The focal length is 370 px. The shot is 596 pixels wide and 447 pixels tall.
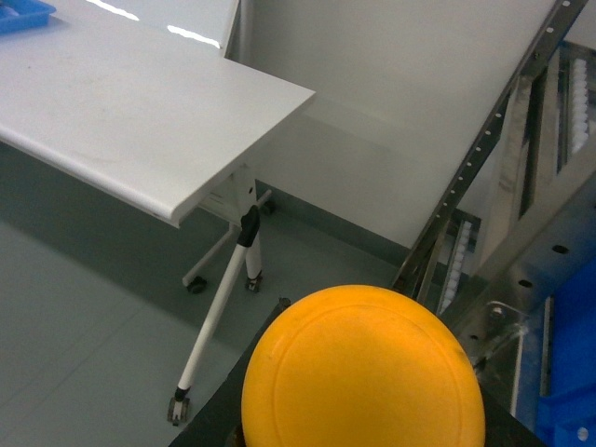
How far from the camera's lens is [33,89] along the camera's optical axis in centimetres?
65.6

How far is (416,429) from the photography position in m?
0.058

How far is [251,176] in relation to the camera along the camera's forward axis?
848 millimetres

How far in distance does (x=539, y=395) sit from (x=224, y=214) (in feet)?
2.657

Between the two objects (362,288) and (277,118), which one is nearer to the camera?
(362,288)

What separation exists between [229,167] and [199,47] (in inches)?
18.04

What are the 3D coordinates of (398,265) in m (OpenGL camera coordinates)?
(0.380, -0.143, -1.499)

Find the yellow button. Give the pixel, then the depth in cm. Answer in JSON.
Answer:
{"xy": [363, 368], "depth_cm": 6.2}

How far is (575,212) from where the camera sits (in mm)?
299

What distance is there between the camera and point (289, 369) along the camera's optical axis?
6.3 cm

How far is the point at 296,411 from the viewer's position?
2.35 inches

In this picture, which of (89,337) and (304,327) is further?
(89,337)

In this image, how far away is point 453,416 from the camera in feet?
0.205

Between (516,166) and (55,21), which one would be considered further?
(55,21)

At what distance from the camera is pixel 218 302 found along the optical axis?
0.942 metres

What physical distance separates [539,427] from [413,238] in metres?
1.099

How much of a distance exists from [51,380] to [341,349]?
1.232 meters

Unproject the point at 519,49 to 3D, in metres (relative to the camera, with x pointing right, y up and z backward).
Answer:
(0.532, 0.445, -0.914)
